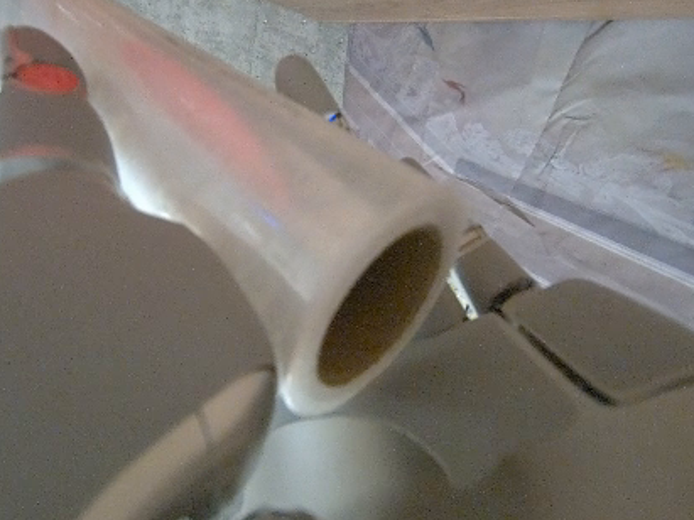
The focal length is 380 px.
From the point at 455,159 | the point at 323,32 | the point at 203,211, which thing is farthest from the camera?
the point at 323,32

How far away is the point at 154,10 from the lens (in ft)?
2.17

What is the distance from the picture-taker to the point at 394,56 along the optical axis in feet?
2.19

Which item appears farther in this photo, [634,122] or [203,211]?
[634,122]

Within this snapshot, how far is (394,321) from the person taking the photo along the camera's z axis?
76 millimetres

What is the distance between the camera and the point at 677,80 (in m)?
0.36

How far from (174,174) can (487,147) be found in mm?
512

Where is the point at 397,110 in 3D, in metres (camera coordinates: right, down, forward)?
(0.088, -0.242, 0.659)

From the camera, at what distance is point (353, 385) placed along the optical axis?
70mm

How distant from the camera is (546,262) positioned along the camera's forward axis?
1.485 feet

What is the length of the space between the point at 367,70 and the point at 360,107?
0.212ft

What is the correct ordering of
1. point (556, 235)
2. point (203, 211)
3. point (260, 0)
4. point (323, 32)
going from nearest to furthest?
point (203, 211) → point (556, 235) → point (260, 0) → point (323, 32)

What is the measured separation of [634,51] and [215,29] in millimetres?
685

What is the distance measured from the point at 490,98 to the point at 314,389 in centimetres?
54.2

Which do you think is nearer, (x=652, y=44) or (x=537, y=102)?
(x=652, y=44)

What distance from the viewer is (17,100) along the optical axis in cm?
7.0

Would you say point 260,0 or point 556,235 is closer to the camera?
point 556,235

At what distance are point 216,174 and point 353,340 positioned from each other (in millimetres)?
40

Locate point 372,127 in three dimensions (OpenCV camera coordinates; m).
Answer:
(0.047, -0.235, 0.719)

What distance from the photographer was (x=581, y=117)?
16.85 inches

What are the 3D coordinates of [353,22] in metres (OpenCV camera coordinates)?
(0.012, -0.433, 0.738)

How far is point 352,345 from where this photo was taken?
2.93 inches

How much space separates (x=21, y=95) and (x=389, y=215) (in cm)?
7.5
